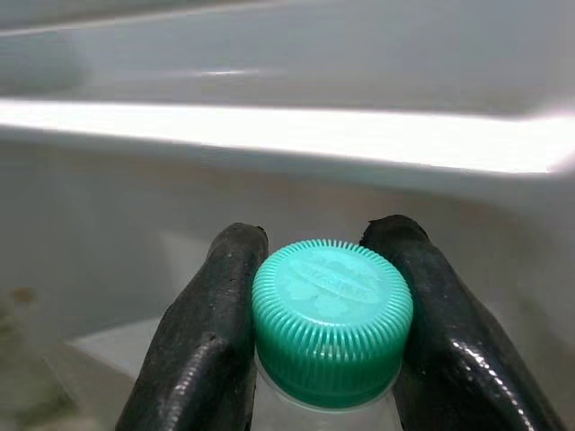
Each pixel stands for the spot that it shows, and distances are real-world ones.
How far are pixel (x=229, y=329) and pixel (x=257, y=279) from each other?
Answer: 1.3 cm
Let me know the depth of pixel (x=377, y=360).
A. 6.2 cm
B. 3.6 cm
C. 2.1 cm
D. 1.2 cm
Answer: A
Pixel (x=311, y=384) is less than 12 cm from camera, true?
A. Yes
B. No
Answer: A
